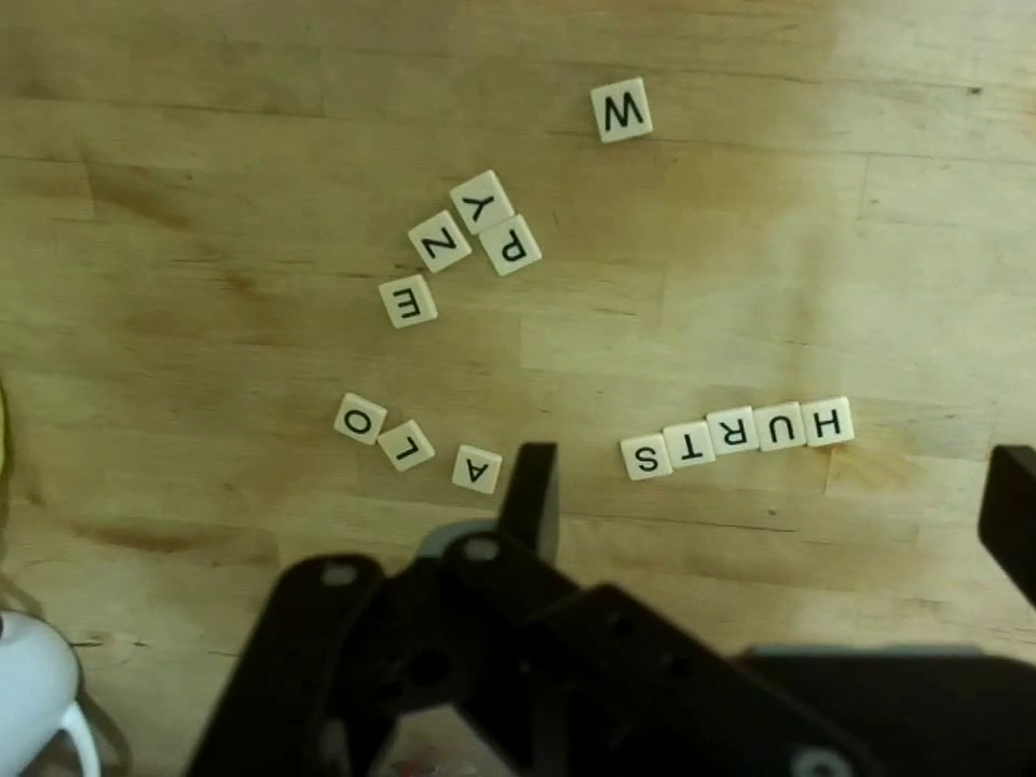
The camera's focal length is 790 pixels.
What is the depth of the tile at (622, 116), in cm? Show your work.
Actual span ~ 1.9 cm
Endpoints: (615, 84), (628, 138)
Span in pixels = sqrt((628 - 615)**2 + (138 - 84)**2) = 56 px
Depth = focal length * actual span / span in pixels = 790 * 1.9 / 56 = 26.8 cm
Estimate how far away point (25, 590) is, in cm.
40.0
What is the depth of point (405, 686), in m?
0.113
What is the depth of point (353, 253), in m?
0.313
